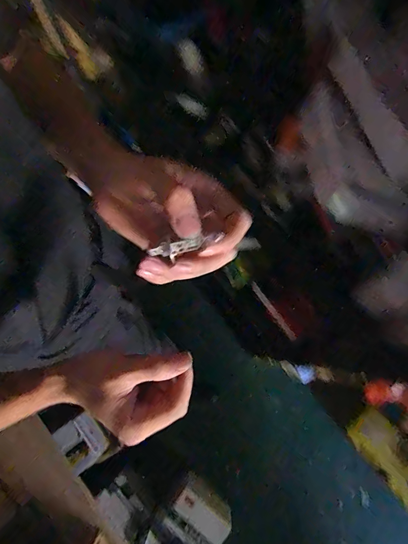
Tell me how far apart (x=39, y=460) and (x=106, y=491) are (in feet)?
1.86

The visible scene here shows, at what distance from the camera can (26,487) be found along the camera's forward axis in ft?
2.45

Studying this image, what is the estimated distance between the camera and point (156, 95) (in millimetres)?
540

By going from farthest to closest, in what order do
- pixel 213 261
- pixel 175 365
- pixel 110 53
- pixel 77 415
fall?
pixel 77 415, pixel 110 53, pixel 175 365, pixel 213 261

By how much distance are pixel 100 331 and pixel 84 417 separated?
715 millimetres

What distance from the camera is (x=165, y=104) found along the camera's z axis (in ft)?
1.76

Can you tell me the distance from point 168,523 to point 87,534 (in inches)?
24.62

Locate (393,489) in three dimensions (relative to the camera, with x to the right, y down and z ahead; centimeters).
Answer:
(72.7, 83.3, 128.4)

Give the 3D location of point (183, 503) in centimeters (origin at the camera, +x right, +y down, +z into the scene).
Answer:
(-7.7, 88.4, 128.1)

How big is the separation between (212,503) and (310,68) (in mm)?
1454

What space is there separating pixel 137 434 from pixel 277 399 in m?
1.43

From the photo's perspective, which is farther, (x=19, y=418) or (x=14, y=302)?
(x=14, y=302)

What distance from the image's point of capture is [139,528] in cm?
117.7

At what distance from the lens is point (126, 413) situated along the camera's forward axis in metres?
0.31

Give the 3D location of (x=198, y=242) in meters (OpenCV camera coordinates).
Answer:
(-0.004, -0.022, 0.241)

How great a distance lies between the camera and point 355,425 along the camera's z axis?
1.41m

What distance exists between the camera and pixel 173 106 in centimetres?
53.2

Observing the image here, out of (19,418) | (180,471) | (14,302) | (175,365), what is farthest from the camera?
(180,471)

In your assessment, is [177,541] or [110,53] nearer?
[110,53]

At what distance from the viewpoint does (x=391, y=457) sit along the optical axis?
1.29 metres

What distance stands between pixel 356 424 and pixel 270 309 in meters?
1.04

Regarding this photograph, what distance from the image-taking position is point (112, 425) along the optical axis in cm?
30.5

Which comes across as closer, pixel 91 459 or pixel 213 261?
pixel 213 261
